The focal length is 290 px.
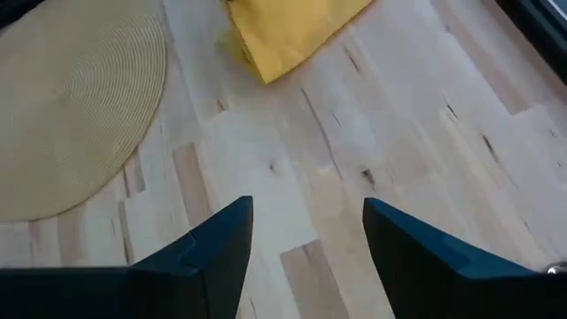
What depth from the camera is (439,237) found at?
7.3cm

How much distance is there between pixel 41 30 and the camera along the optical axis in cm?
47.1

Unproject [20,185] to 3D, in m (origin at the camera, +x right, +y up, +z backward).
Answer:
(-0.362, -0.035, -0.392)

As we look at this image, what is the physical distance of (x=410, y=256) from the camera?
0.074m

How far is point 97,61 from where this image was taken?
423mm

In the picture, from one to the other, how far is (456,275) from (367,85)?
29.2cm

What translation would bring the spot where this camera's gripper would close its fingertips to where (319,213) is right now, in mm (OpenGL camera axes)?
(27, -36, -188)

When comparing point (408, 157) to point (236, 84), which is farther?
point (236, 84)

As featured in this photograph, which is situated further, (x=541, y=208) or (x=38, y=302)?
(x=541, y=208)

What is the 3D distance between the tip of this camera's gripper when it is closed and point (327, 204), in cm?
19.4

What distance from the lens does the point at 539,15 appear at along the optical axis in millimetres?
287

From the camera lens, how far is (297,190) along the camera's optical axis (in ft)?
1.013

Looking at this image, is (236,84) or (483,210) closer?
(483,210)

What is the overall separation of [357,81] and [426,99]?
0.248 ft

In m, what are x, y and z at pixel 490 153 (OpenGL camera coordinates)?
(0.202, 0.007, -0.277)

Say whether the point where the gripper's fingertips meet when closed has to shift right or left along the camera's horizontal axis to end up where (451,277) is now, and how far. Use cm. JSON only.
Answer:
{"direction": "right", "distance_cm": 2.5}

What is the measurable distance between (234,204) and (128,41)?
433mm

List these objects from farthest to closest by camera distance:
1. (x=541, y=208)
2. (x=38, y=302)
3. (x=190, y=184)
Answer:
(x=190, y=184) → (x=541, y=208) → (x=38, y=302)

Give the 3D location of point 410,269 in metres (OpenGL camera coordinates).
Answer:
(0.033, -0.029, -0.075)

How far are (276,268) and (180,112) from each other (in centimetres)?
22.5

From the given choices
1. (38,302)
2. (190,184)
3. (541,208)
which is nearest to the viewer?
(38,302)

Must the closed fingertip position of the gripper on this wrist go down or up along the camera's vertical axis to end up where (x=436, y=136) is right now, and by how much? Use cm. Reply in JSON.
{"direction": "up", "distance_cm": 4.3}

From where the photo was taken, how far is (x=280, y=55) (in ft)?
1.069

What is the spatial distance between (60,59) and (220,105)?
0.294m

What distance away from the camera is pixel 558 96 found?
276mm

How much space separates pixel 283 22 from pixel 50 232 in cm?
38.9

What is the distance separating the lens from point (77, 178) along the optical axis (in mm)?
374
